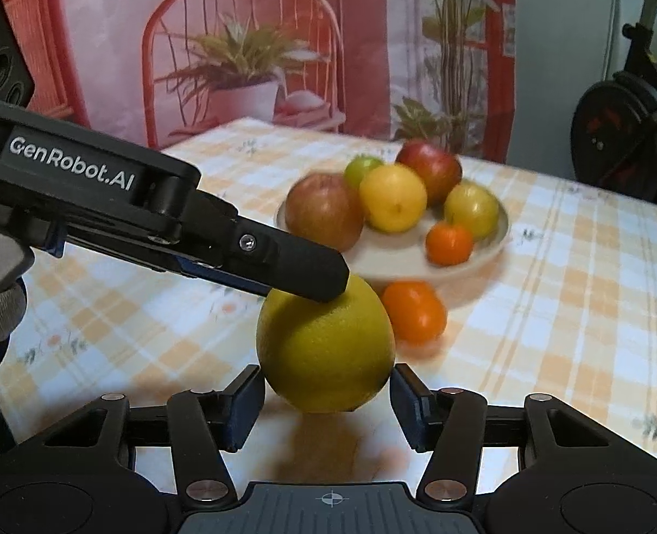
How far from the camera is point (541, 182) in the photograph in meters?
0.429

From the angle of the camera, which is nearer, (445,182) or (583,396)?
(583,396)

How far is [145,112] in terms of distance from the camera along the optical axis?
2.309ft

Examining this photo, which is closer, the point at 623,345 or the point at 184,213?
the point at 184,213

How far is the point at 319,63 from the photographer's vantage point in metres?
0.774

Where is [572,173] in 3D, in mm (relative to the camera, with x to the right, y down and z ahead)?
(1006, -391, 1424)

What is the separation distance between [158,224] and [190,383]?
0.168 meters

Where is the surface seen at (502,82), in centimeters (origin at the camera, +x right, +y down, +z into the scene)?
(45.9, -48.8, 92.2)

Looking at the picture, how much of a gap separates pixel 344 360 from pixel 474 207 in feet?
0.715

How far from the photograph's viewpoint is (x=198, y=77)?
70.3 centimetres

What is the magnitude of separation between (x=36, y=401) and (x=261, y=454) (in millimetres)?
170

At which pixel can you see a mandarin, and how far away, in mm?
(414, 313), 229 mm

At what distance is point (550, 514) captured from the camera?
0.142 ft

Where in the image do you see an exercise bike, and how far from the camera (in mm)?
[645, 114], 862 mm

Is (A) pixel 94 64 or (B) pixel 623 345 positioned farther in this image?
(A) pixel 94 64

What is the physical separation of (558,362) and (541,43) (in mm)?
1480

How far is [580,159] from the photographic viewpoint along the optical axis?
4.122 ft

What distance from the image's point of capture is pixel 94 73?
2.018 ft

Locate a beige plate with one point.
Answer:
(400, 267)

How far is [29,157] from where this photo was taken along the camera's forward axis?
0.074 m
